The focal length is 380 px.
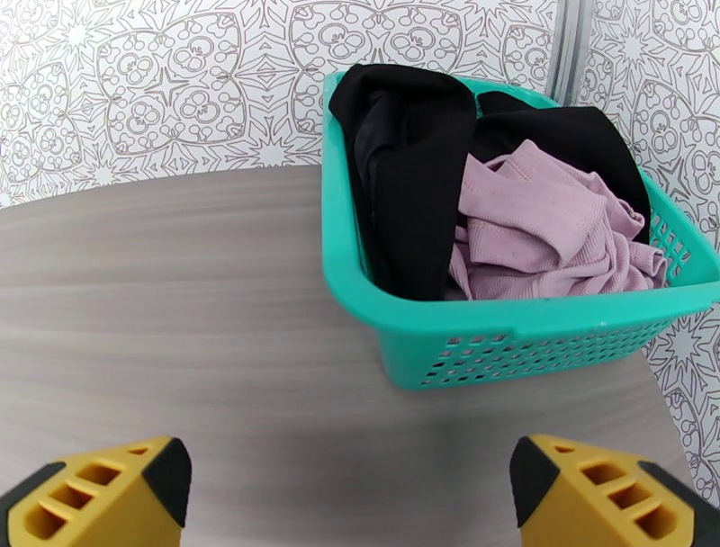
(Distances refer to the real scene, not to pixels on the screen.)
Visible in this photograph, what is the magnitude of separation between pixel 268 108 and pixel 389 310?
0.357 metres

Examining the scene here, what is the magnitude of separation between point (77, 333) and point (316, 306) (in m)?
0.192

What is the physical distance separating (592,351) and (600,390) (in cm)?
4.3

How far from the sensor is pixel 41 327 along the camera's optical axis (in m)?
0.227

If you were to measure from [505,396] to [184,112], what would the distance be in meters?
0.430

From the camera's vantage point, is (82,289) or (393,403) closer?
(393,403)

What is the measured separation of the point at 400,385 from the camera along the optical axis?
20.9 centimetres

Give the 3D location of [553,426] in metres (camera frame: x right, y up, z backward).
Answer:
(0.118, -0.089, -0.191)

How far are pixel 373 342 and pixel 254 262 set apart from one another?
0.388ft

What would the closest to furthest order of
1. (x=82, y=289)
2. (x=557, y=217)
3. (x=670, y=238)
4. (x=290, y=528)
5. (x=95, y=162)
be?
(x=290, y=528)
(x=557, y=217)
(x=670, y=238)
(x=82, y=289)
(x=95, y=162)

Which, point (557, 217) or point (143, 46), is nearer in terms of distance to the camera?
point (557, 217)

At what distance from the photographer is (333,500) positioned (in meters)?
0.164

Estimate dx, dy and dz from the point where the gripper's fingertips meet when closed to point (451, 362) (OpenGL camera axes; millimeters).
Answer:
(42, 9, -83)

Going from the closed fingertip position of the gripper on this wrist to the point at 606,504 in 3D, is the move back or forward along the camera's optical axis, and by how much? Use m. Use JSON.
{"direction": "back", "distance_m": 0.040}

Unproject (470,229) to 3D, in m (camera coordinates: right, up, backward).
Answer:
(0.061, 0.026, -0.199)

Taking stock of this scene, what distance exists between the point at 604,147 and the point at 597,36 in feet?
0.672

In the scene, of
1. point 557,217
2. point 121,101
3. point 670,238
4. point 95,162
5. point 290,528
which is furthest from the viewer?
point 95,162

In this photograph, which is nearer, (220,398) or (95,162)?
(220,398)

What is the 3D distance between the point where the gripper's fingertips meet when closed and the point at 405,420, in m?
0.115

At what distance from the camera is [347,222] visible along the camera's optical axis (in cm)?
15.1

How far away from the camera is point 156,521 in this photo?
6.6 cm

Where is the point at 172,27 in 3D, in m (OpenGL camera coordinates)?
(-0.205, 0.278, -0.305)

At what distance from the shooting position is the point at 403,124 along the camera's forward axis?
0.205 m

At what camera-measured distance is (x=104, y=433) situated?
0.573 feet

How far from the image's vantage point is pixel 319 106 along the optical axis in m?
0.396

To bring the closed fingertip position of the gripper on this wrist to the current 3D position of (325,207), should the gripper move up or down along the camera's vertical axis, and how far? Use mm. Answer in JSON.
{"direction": "up", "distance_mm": 79}

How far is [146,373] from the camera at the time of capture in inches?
8.28
